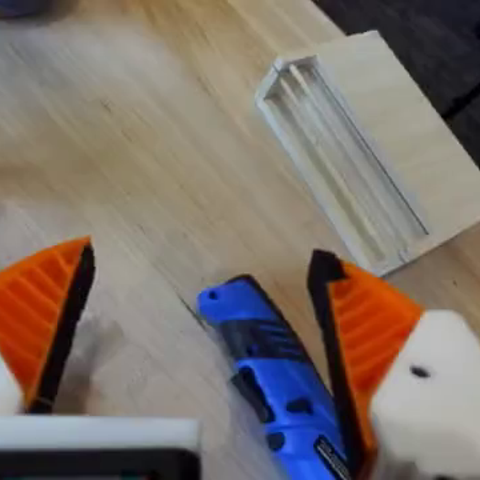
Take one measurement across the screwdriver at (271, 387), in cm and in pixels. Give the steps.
Physical span ~ 4.7 cm
Opposite edges: (246, 402), (312, 363)
Span in pixels = sqrt((312 - 246)**2 + (402 - 363)**2) = 77 px
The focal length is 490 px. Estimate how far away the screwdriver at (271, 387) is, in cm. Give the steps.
Distance = focal length * physical span / span in pixels = 490 * 4.7 / 77 = 29.9 cm
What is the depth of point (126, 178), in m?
0.36
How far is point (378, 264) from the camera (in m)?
0.37
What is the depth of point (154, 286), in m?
0.34
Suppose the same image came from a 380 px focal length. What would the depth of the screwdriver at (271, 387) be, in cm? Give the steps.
Distance = focal length * physical span / span in pixels = 380 * 4.7 / 77 = 23.2 cm
